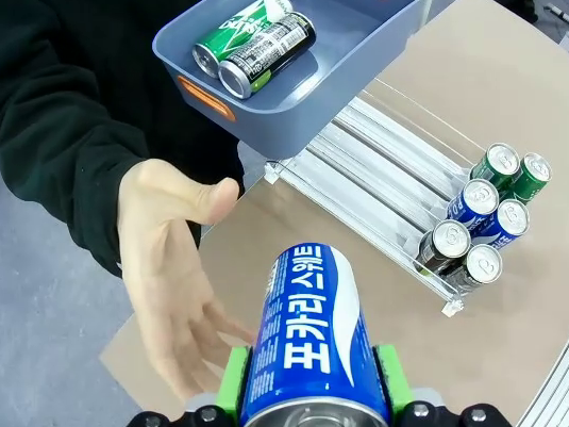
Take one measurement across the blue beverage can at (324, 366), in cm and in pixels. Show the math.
Real span ≈ 4.3 cm
Edge pixels: (251, 363), (377, 369)
Span in the image = √((377 − 251)² + (369 − 363)²) = 126 px
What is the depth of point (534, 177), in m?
0.477
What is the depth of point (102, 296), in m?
1.467
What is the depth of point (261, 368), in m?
0.118
